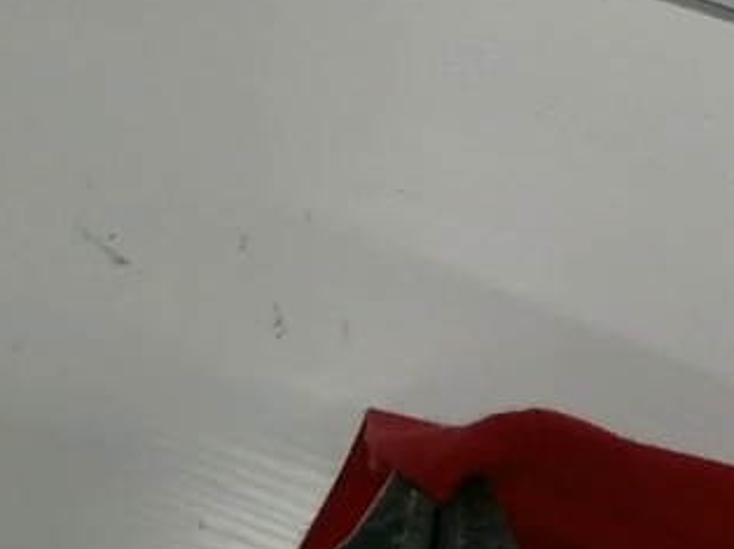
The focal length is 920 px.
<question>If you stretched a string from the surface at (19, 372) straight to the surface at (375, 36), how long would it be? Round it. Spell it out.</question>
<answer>Six inches</answer>
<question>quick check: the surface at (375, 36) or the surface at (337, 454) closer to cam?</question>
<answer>The surface at (337, 454)</answer>
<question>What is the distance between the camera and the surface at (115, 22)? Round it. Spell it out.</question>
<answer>Twelve inches</answer>
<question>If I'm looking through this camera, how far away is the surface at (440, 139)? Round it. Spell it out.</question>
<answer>Eleven inches</answer>
